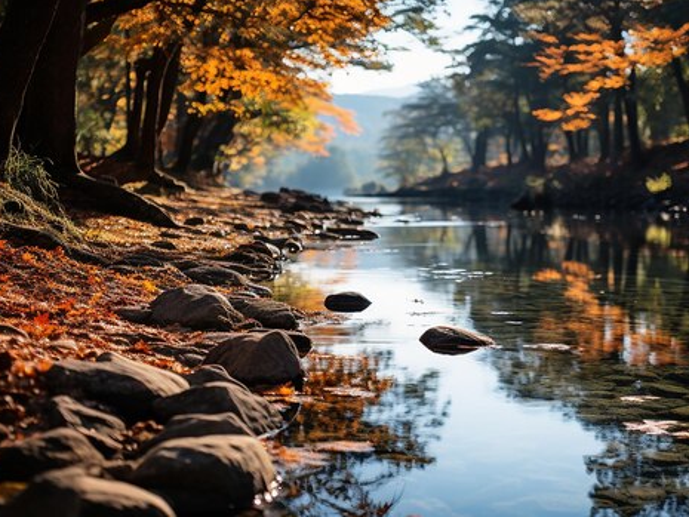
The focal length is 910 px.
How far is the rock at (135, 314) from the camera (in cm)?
851.6
